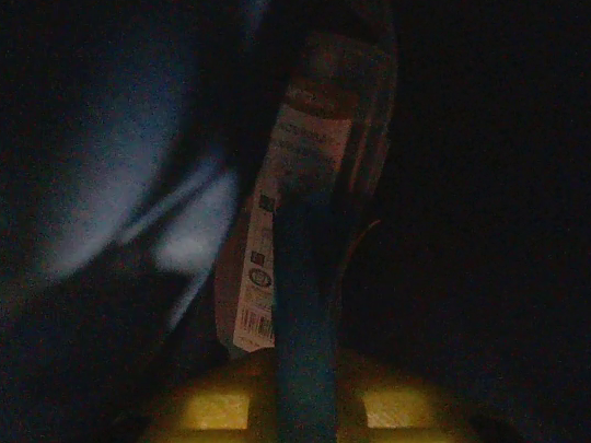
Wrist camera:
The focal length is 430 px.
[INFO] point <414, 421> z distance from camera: 7 cm
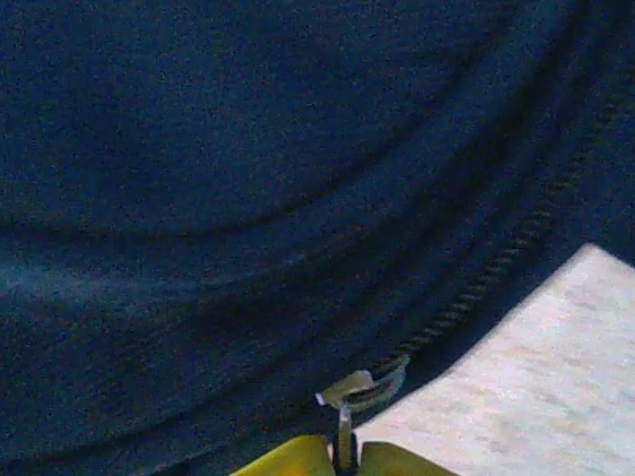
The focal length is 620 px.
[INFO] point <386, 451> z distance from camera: 9 cm
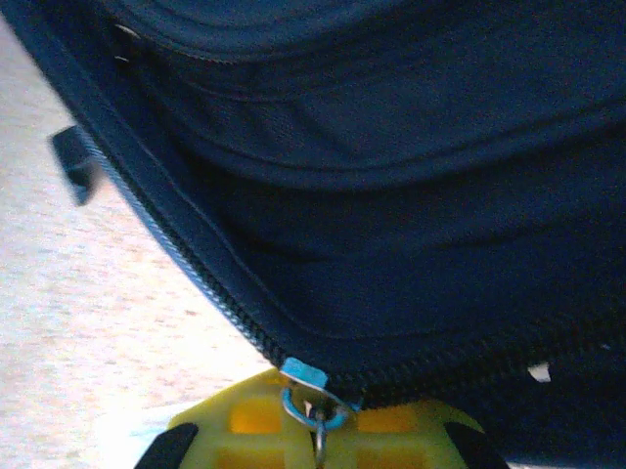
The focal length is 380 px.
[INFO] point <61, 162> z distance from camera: 25 cm
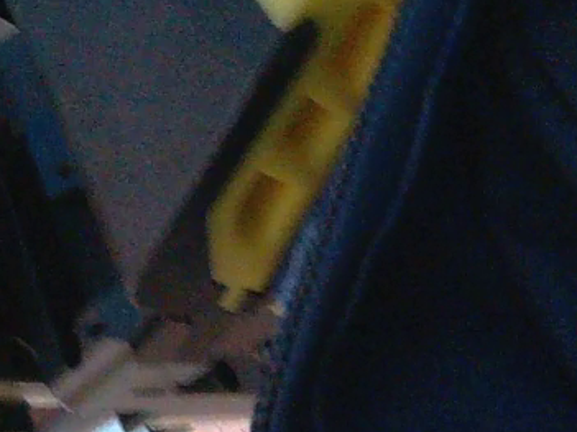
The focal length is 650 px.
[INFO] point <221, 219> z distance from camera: 8 cm
